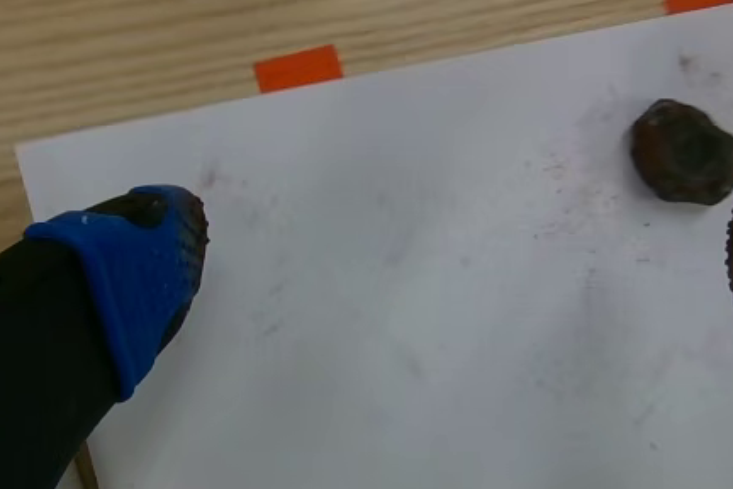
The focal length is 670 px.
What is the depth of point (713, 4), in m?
0.164
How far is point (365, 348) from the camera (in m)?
0.164
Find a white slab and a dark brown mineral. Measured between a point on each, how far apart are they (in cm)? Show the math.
White slab: pixel (464, 384), depth: about 16.7 cm
Dark brown mineral: pixel (686, 157), depth: about 15.1 cm
Difference in the image plane: about 7.4 cm
Depth difference = 16.7 - 15.1 = 1.6 cm
Total distance = sqrt(difference in the image plane^2 + depth difference^2) = sqrt(7.4^2 + 1.6^2) = 7.6 cm
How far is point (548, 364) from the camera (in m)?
0.168
